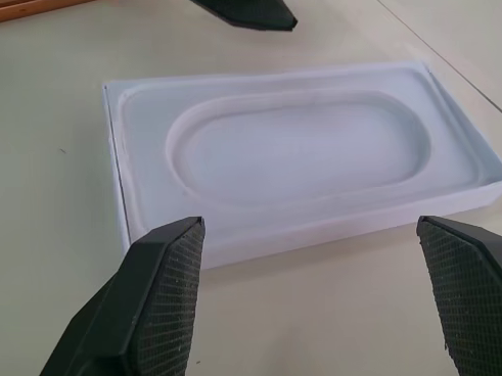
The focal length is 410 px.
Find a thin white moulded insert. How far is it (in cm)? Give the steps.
Location: (298, 157)
Endpoints: (113, 177), (494, 152)
Size in pixels = sqrt((494 - 113)**2 + (177 - 152)**2) = 382 px
Actual size ~ 18.4 cm
Depth = focal length * actual size / size in pixels = 410 * 18.4 / 382 = 19.7 cm
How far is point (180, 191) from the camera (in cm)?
17.0
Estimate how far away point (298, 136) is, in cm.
21.1
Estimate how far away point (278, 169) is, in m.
0.196
